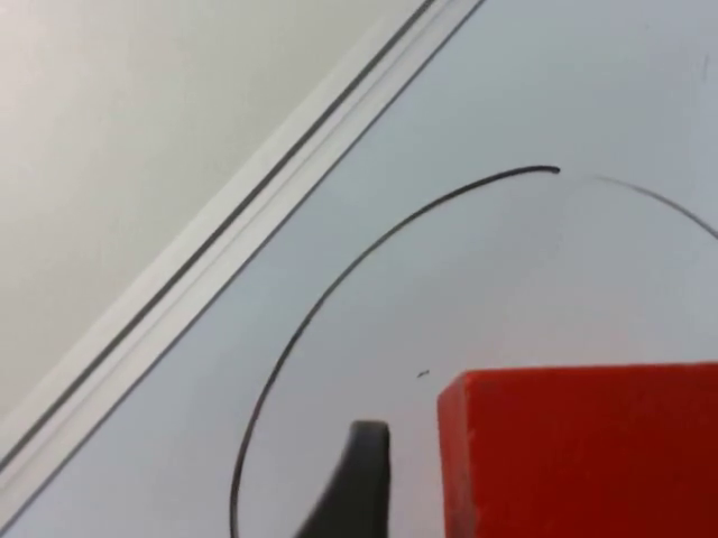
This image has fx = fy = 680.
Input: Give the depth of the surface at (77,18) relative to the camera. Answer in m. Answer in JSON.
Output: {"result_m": 0.194}
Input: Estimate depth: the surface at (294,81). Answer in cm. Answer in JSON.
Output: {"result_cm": 18.8}
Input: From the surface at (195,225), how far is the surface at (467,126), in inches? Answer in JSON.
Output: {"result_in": 3.0}
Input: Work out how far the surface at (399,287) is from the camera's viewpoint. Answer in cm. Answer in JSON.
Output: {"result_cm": 16.9}
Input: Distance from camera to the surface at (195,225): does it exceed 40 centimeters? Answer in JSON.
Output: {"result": false}
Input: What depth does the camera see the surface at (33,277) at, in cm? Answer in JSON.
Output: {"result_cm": 17.6}
